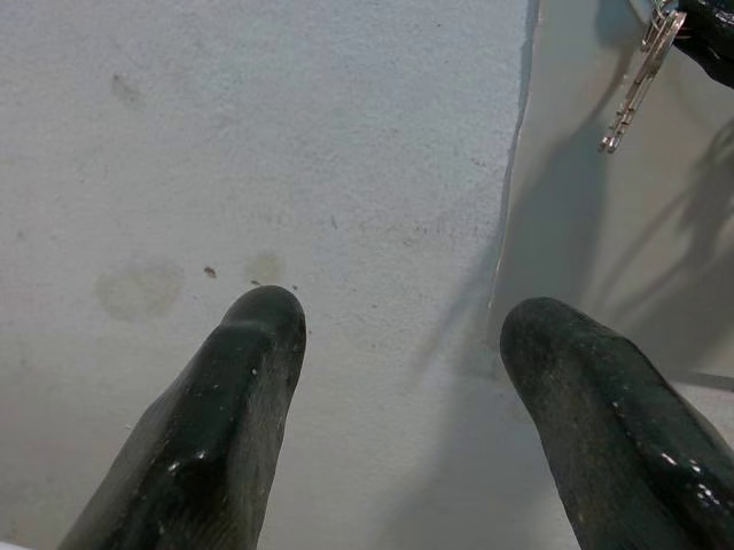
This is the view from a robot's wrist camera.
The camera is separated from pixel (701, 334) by 26 cm.
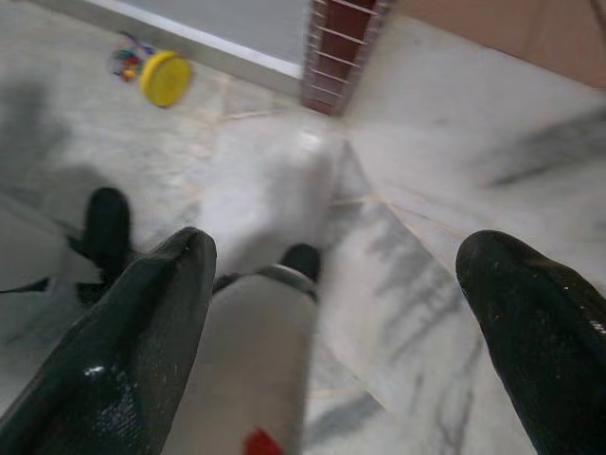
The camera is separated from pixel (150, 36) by 59 cm.
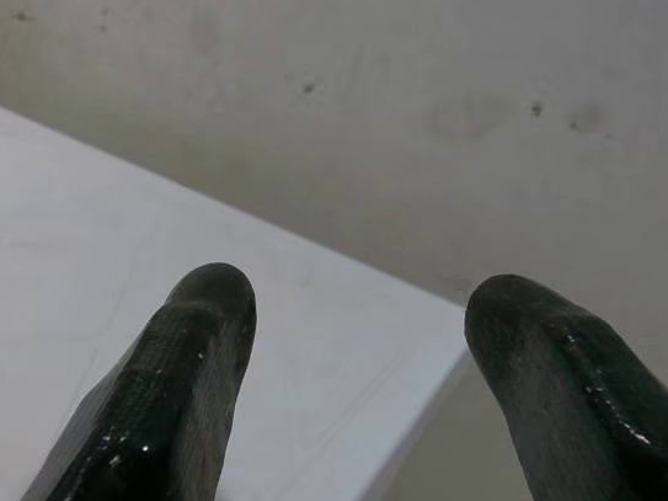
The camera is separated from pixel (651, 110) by 39 cm.
